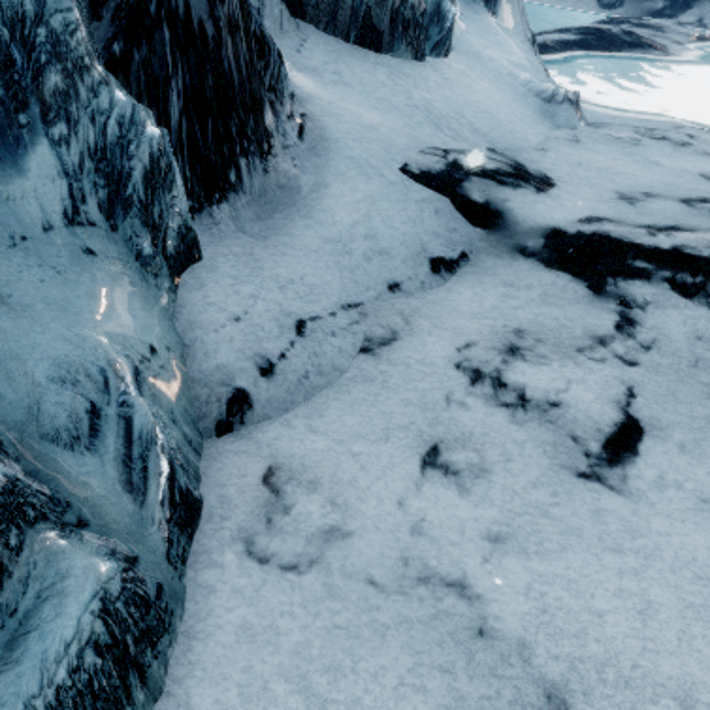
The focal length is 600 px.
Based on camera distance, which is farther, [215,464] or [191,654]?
[215,464]

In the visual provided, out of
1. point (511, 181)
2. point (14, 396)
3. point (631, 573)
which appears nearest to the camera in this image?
point (14, 396)

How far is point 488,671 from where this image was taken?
364cm

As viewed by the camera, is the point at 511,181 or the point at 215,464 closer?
the point at 215,464

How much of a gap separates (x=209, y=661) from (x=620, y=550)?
282 centimetres

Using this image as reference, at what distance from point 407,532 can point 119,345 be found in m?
2.37

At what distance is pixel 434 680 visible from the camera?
3569 mm

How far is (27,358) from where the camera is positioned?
3518 mm

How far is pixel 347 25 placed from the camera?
33.8 feet

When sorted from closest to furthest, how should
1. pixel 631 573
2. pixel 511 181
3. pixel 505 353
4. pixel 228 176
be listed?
1. pixel 631 573
2. pixel 505 353
3. pixel 228 176
4. pixel 511 181

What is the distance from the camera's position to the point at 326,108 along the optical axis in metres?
8.47

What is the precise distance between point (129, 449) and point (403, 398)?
96.8 inches

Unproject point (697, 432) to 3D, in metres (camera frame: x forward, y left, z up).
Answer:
(5.41, -2.88, -0.63)

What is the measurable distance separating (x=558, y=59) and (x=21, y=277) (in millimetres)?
23278

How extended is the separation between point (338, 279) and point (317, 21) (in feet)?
20.6

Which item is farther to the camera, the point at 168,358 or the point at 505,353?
the point at 505,353

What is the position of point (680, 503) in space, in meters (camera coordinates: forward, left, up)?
(4.79, -2.41, -1.09)

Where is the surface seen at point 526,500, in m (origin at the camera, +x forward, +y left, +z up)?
(4.60, -1.23, -1.04)

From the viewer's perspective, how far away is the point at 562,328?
6.37m

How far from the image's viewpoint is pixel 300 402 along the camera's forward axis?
16.9 feet

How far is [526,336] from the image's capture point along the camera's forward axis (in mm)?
6193

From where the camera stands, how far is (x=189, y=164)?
5.84 m

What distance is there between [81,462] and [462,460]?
2.78 meters
